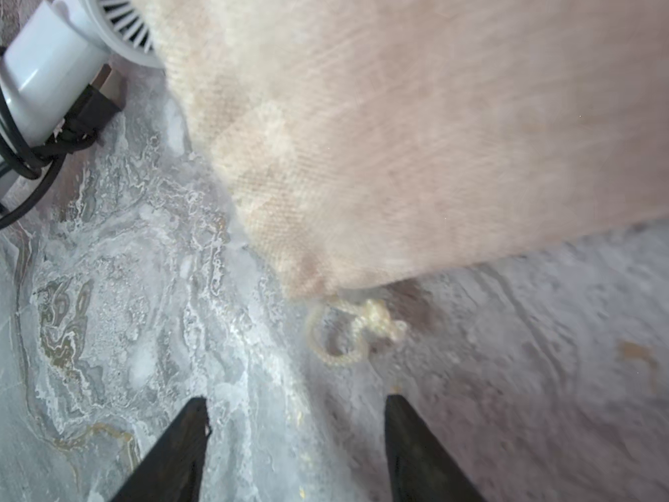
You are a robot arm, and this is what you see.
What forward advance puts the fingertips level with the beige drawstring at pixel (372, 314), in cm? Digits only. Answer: 2.7
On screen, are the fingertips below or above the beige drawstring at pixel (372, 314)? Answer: Below.
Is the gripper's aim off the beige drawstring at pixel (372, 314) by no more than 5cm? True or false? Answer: True.
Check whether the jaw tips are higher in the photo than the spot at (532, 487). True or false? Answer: True.
